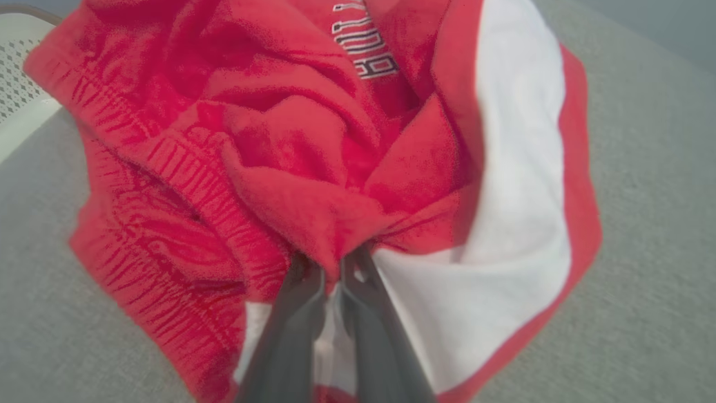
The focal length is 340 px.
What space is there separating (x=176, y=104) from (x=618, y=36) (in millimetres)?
274

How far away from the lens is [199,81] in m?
0.143

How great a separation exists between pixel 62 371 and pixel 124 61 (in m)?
0.120

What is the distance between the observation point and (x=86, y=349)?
96 millimetres

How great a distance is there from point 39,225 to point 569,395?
0.197 metres

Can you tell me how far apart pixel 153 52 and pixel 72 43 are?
3.6cm

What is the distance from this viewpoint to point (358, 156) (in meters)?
0.132

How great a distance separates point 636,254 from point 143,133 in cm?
21.4

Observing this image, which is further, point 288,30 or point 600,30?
point 600,30

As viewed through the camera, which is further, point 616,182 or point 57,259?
point 616,182

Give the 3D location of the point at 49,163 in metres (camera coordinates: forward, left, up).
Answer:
(0.125, 0.123, 0.015)

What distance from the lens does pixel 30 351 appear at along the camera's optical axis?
0.093 m

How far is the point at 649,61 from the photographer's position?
0.770ft

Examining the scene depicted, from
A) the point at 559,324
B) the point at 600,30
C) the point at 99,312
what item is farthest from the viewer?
the point at 600,30

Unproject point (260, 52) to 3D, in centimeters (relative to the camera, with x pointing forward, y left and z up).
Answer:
(13.8, 4.0, 6.1)

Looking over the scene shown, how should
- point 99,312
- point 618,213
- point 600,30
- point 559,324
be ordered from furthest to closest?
point 600,30 > point 618,213 > point 559,324 > point 99,312

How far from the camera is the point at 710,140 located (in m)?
0.217

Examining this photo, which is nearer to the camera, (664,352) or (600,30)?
(664,352)

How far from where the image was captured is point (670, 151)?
0.648 ft

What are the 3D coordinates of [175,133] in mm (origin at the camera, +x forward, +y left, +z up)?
(128, 71, 27)

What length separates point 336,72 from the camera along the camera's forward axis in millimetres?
136

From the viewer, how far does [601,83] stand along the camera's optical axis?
216 millimetres

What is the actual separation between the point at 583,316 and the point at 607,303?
0.56 inches
